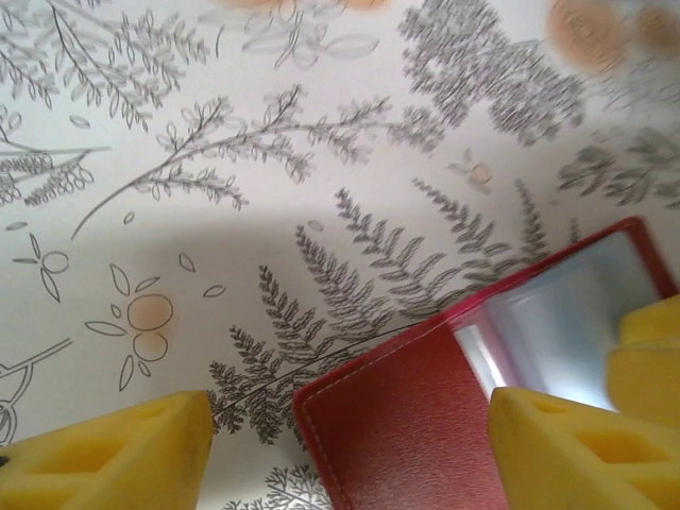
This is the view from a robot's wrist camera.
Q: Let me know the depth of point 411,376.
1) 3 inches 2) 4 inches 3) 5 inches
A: 3) 5 inches
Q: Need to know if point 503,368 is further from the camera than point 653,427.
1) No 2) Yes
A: 2) Yes
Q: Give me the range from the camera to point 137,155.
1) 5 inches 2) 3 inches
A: 1) 5 inches
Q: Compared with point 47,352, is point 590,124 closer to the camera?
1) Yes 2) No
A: 2) No
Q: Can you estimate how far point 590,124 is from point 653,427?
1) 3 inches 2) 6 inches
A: 2) 6 inches
